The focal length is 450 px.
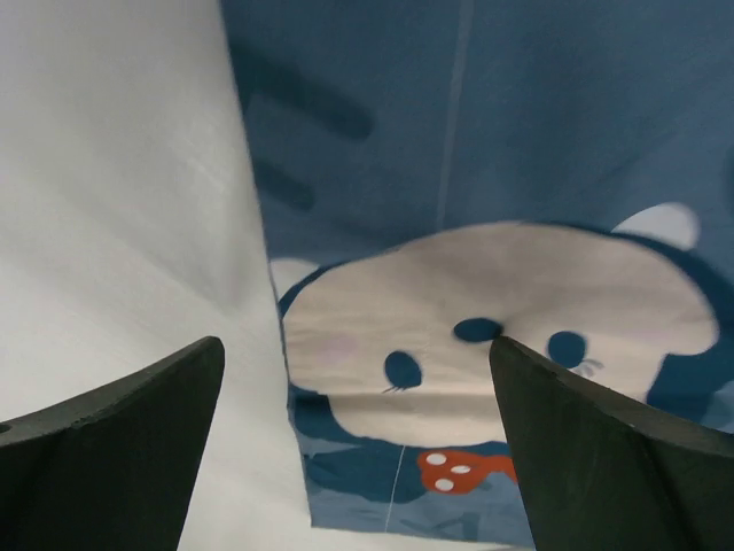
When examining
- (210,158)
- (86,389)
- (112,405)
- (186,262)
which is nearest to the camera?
(112,405)

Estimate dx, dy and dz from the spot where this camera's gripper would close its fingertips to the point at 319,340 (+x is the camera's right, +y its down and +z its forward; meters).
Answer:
(-0.013, 0.001, 0.011)

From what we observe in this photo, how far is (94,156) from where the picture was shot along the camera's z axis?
0.12 m

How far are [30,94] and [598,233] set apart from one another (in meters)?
0.15

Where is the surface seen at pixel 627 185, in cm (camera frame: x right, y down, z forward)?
(6.3, -2.3, 10.8)

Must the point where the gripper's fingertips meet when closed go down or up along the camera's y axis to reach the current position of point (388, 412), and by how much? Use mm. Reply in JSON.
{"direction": "down", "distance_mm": 36}

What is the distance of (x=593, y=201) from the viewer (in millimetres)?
112

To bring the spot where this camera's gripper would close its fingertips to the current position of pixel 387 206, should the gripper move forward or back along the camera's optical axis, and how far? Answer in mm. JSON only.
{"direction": "back", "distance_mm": 32}

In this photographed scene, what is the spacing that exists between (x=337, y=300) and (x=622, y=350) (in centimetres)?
9.7

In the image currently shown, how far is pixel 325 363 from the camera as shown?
0.17 meters

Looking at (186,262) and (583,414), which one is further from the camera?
(186,262)

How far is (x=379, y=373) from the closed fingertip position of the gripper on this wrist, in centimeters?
2.8

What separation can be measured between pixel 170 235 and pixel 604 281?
12.9 centimetres

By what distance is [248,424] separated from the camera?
0.21m

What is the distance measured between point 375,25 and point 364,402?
140 millimetres

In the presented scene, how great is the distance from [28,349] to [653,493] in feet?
0.70

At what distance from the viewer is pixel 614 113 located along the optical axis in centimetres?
9.6

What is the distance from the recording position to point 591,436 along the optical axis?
0.08 meters

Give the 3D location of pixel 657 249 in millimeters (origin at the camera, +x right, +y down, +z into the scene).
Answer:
(79, -8, 122)

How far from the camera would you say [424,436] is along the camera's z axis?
0.661 ft

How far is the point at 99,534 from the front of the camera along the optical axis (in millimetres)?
79

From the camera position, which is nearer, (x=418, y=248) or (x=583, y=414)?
(x=583, y=414)

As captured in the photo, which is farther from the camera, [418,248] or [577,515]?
[418,248]

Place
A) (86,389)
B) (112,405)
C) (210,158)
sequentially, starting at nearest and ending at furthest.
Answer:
(112,405) < (210,158) < (86,389)

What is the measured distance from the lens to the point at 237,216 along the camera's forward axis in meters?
0.12

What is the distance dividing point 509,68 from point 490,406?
0.13 m

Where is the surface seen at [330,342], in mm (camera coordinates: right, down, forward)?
(-13, 22, 160)
